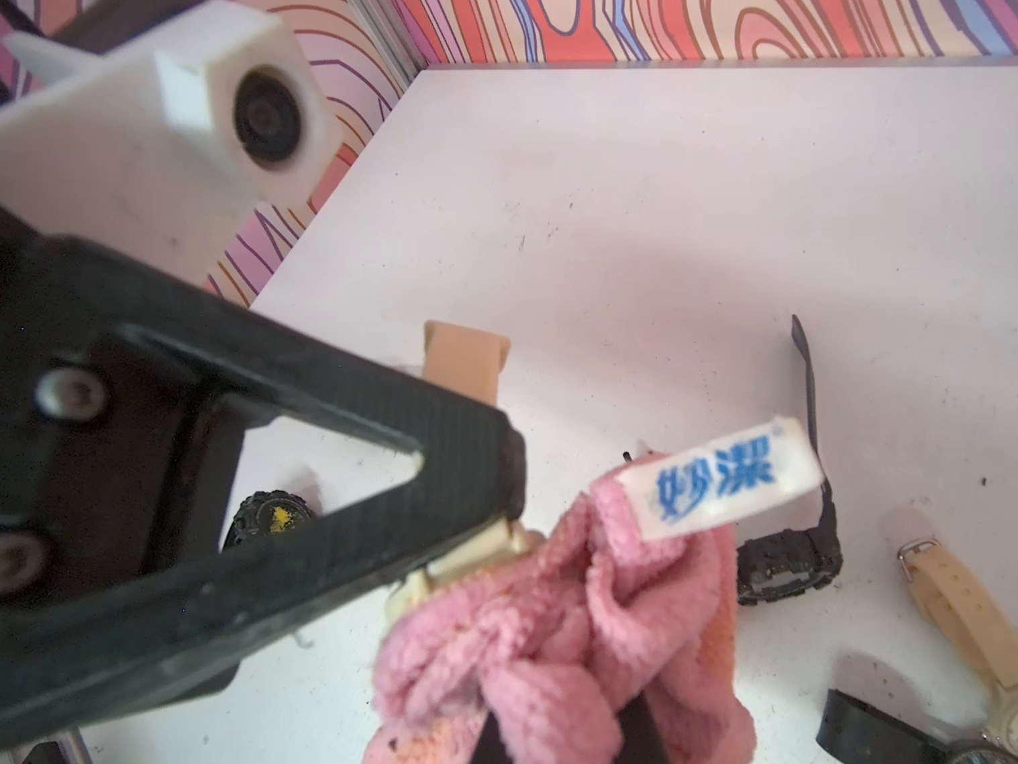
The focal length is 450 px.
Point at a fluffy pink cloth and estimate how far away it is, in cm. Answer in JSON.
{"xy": [598, 622], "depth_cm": 7.4}
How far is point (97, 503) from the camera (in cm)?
6.7
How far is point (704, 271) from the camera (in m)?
0.323
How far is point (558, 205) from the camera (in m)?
0.401
